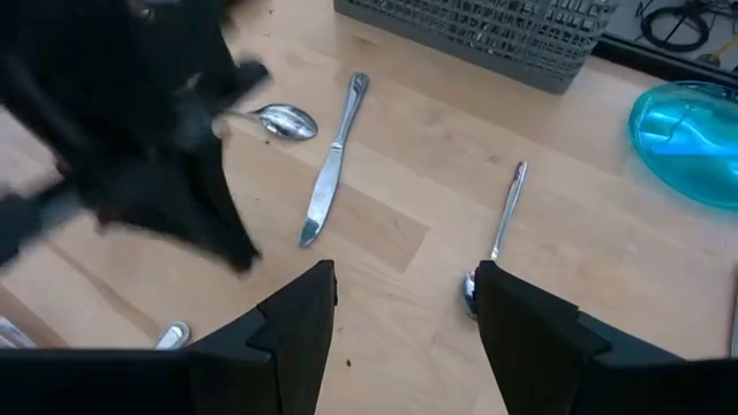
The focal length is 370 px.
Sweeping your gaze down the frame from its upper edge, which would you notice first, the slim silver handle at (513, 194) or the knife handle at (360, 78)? the knife handle
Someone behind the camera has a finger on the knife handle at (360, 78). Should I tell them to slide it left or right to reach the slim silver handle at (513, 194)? right
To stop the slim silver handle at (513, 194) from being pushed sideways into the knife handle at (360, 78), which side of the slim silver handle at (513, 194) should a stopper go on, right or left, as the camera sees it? left
